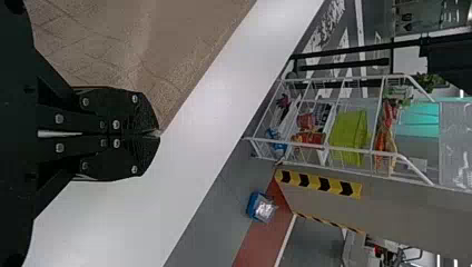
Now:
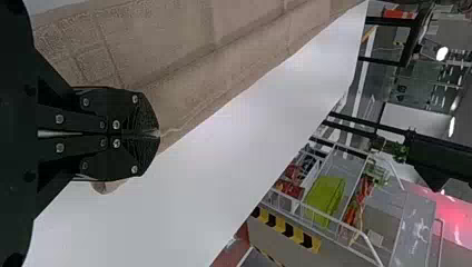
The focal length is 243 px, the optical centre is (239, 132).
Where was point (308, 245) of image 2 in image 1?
[349, 192]
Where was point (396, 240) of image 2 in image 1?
[440, 156]
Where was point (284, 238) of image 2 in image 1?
[322, 193]
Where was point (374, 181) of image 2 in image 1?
[398, 103]
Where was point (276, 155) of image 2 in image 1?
[255, 62]
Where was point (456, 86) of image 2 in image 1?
out of view
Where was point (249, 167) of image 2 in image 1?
[219, 72]
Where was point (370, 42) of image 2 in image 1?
out of view
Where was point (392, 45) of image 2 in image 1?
out of view
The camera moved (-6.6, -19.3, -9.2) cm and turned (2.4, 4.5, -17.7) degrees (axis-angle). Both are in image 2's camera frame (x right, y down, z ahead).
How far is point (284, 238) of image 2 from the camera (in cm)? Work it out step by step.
Match in image 1: (322, 193)
Lens distortion: small
Corrected for the turn = (322, 193) rotated by (-2.4, -4.5, 17.7) degrees = (279, 222)
Disparity in y = 222 - 238 = -16 px
Pixels from centre = 222 - 132 = 90 px
Depth = (focal length · move down - pixels from centre · move ahead) / disparity = (243 · (-19.3) - 90 · (-9.2)) / (-16) = (-4689.9 - (-828)) / (-16) = -3861.9 / (-16) = 241.4 cm
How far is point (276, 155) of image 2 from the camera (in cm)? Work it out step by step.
Match in image 1: (255, 62)
Lens distortion: small
Corrected for the turn = (255, 62) rotated by (-2.4, -4.5, 17.7) degrees = (255, 78)
Disparity in y = 78 - 155 = -77 px
Pixels from centre = 78 - 132 = -54 px
Depth = (focal length · move down - pixels from centre · move ahead) / disparity = (243 · (-19.3) - (-54) · (-9.2)) / (-77) = (-4689.9 - 496.8) / (-77) = -5186.7 / (-77) = 67.4 cm
